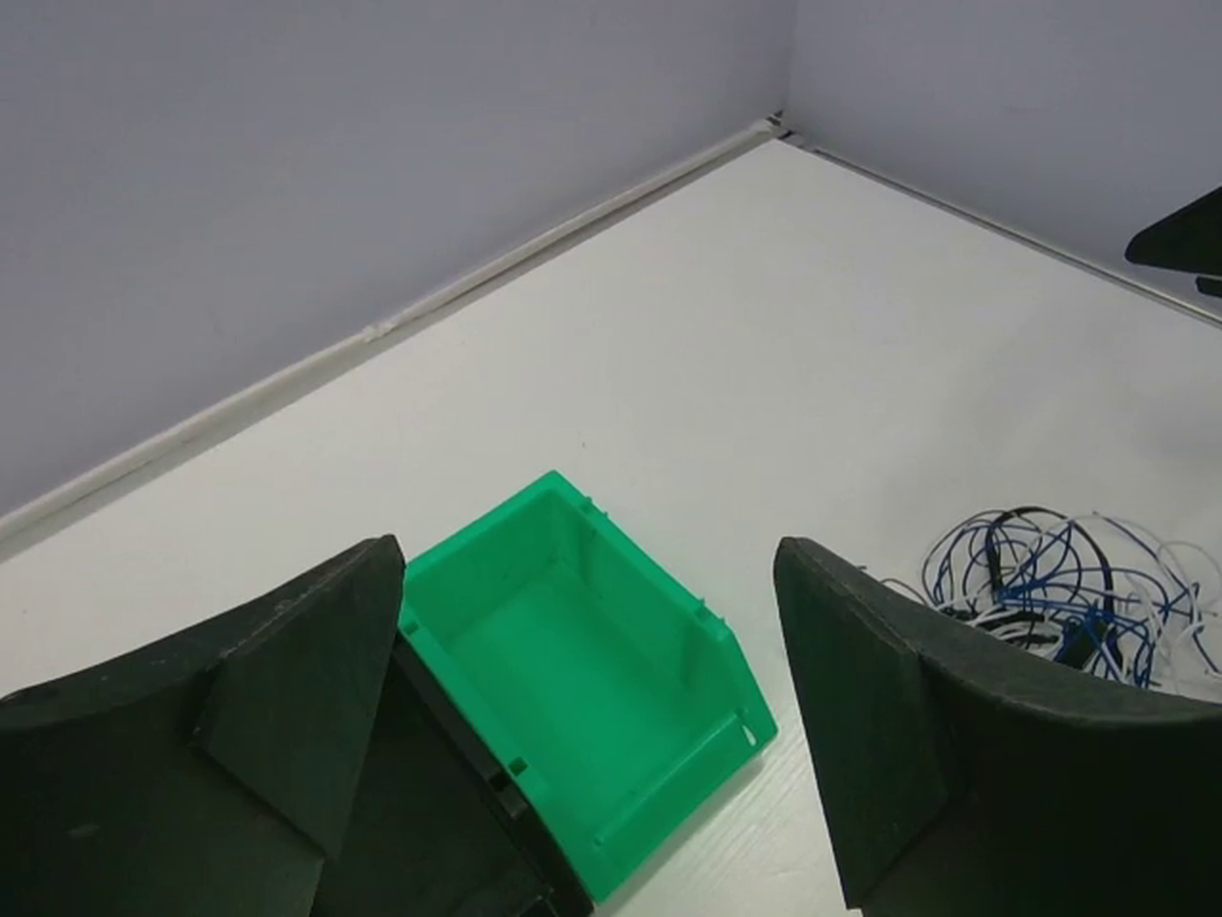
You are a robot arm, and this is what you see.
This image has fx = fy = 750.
width of the green plastic bin (cm) = 11.8
